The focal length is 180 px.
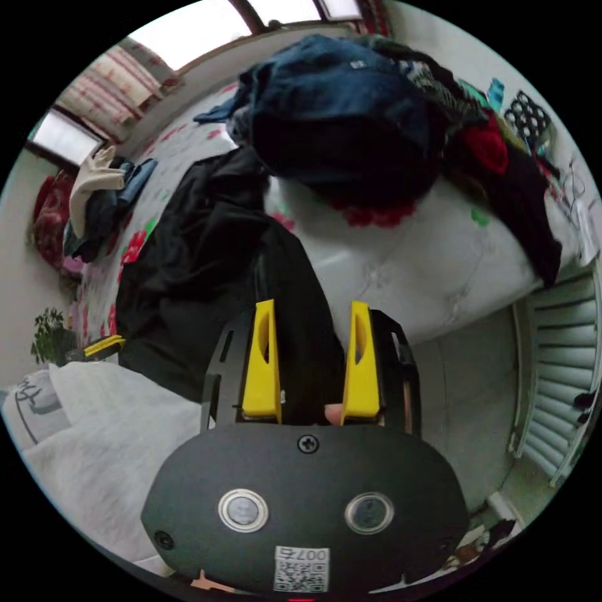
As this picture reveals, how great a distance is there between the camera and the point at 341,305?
0.647 ft

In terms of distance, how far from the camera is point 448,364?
0.701 meters

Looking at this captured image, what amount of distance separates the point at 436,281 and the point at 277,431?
22.1 centimetres

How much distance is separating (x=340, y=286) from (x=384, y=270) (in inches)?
2.18

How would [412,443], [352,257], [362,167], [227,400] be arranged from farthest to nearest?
[352,257] > [362,167] > [227,400] > [412,443]

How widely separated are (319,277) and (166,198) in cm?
48.9

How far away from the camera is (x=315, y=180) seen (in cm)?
18.0

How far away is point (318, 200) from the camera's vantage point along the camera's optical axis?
0.233 meters

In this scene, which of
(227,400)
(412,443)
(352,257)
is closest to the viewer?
(412,443)

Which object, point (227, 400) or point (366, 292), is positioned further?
point (366, 292)

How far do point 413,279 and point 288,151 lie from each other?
20.4 centimetres

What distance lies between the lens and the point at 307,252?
0.221 meters

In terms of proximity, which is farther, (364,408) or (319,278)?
(319,278)

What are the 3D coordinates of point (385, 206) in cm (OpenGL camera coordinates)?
(11.3, 12.7, -20.6)

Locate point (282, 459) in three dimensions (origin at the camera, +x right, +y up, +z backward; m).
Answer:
(-0.005, -0.045, -0.039)

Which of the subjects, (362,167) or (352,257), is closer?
(362,167)

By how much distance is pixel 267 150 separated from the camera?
167mm

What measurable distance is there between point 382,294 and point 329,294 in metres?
0.061

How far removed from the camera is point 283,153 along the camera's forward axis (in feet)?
0.538

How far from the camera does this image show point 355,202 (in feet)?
0.715

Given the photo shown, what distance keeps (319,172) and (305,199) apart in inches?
2.97

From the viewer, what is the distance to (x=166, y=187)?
37.5 cm

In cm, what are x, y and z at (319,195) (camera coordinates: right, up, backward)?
(2.6, 15.4, -23.4)
